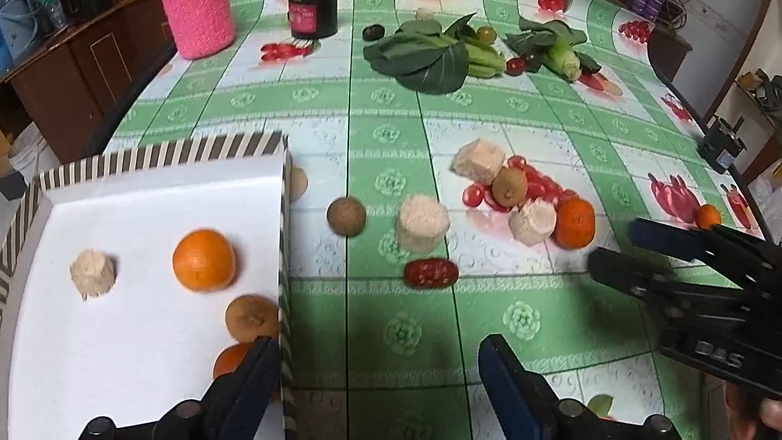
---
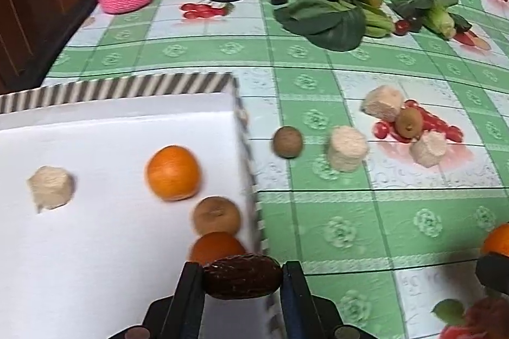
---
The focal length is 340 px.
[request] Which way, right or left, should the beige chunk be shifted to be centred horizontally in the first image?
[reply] right
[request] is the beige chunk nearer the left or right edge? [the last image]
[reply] left
